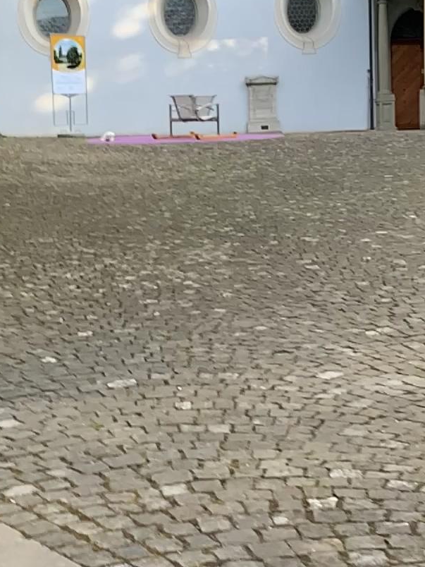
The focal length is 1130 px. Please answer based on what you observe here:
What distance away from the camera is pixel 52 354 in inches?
171

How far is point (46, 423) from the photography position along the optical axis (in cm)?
345

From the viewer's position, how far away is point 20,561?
2.31m

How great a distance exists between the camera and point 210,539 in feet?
7.97

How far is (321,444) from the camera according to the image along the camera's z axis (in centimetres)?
319

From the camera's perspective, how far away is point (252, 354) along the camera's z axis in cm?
438
